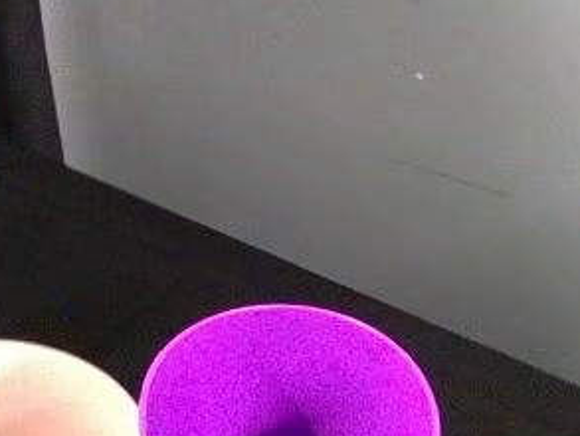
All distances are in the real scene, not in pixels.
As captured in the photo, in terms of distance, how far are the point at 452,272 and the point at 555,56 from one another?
0.781ft

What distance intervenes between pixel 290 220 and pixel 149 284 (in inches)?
16.43

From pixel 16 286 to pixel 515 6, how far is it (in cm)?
46.0

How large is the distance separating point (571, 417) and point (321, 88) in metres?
0.46

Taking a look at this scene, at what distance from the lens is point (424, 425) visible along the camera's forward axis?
0.14m

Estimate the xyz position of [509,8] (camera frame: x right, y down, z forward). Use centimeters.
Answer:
(18.3, -17.5, 66.2)

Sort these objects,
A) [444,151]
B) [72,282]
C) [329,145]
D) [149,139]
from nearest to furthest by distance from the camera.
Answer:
[72,282] → [444,151] → [329,145] → [149,139]

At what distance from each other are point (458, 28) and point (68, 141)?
1.836 ft

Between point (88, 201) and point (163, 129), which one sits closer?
point (88, 201)

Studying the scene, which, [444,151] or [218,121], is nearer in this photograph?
[444,151]

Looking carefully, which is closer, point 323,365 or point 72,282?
point 323,365

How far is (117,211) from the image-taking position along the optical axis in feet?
1.76

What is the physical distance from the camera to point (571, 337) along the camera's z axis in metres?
0.75

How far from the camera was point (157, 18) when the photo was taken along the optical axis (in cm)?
86.2

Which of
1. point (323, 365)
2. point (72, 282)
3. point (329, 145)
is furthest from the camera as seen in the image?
point (329, 145)

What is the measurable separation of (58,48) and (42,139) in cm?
14.3

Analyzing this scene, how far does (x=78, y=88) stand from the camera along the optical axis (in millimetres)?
976

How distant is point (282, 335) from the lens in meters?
0.16

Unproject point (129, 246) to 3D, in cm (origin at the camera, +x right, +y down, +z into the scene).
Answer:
(-10.4, 1.9, 50.1)

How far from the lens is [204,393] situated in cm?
15.6

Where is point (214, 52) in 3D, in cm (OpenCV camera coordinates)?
(-8.2, -18.0, 83.9)

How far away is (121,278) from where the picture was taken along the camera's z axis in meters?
0.47

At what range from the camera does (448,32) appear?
697 mm
